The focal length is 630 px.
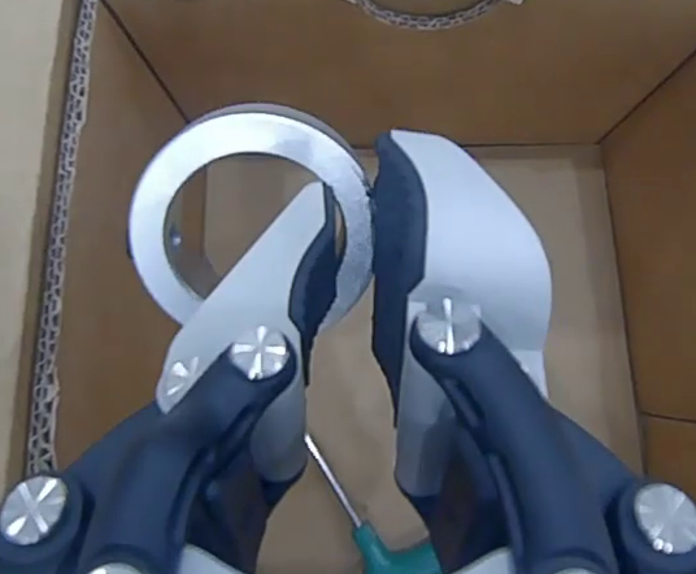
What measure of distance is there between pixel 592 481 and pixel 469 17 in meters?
0.18

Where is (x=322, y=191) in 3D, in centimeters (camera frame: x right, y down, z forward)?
(-0.6, -1.9, 12.3)

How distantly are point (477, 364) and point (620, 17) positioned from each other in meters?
0.18

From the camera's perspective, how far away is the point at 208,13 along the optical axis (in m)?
0.20

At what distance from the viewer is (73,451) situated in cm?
18.9

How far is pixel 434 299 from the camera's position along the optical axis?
0.10 m

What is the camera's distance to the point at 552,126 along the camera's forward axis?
1.010 feet

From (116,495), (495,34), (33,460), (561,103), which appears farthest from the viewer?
(561,103)

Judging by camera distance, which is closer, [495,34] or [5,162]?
[5,162]

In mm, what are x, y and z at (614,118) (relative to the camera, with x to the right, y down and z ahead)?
(134, -84, 298)

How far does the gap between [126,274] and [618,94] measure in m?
0.22

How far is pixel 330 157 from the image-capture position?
4.79 inches

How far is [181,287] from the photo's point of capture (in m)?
0.13

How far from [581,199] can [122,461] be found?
299mm

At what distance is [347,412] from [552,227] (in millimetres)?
142

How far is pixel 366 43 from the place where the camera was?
22.6 centimetres

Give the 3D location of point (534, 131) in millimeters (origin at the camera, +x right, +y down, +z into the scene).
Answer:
(97, -81, 315)

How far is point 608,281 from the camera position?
1.054ft

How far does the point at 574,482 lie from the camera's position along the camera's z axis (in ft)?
0.24

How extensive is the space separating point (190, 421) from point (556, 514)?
0.146 feet

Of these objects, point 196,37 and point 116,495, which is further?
point 196,37

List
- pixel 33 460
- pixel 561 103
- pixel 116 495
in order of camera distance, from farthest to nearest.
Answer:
pixel 561 103 → pixel 33 460 → pixel 116 495

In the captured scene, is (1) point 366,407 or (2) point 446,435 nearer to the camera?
(2) point 446,435
